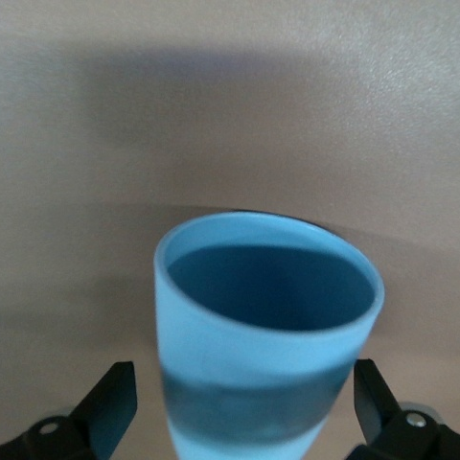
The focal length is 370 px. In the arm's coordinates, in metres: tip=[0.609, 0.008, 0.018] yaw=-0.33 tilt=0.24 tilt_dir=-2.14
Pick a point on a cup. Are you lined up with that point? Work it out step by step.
Cup: pixel (270, 302)
Going straight down, the gripper lands at: (245, 366)
Error right in the picture: about 0.011 m
Error up in the picture: about 0.024 m
Picture right, in the arm's axes = (cos(yaw), sin(yaw)) = (cos(-0.33), sin(-0.33)) = (0.946, -0.324)
Picture up, in the arm's axes = (-sin(yaw), cos(yaw)) = (0.324, 0.946)
Move = error right * picture right + error up * picture up = 0.011 * (0.946, -0.324) + 0.024 * (0.324, 0.946) = (0.018, 0.019) m
New position = tip + move = (0.609, 0.008) + (0.018, 0.019) = (0.627, 0.027) m
Distance to move = sqrt(0.018^2 + 0.019^2) = 0.026 m
Lined up (within 0.02 m)? 0.026 >= 0.02, so no
